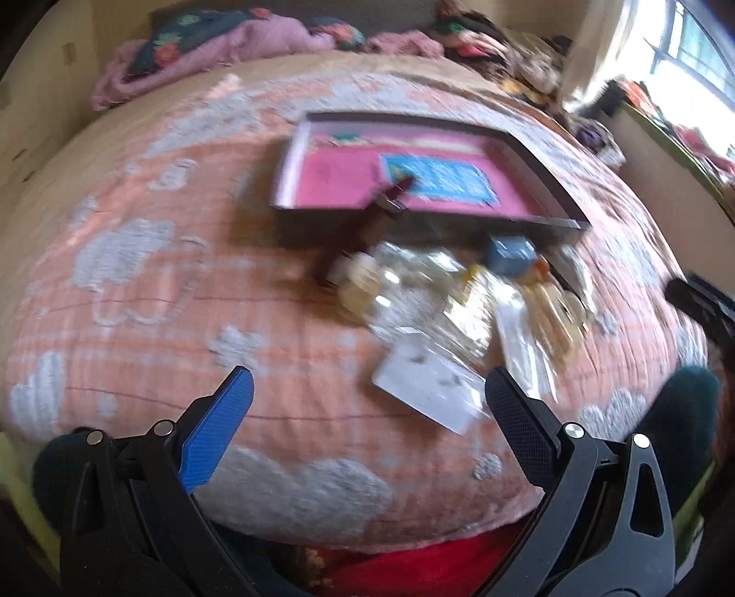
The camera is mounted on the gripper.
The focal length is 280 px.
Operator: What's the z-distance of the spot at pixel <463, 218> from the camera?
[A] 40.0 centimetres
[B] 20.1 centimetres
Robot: B
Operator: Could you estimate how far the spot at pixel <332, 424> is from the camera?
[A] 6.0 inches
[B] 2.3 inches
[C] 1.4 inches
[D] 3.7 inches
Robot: A
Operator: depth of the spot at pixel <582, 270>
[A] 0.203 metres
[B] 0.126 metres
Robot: A
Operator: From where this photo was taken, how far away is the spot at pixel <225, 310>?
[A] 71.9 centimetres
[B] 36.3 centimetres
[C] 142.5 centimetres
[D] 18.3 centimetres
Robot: D
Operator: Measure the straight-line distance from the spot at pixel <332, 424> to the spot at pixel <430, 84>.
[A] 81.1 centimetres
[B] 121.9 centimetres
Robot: A
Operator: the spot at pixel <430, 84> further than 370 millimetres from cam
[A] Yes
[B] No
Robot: A
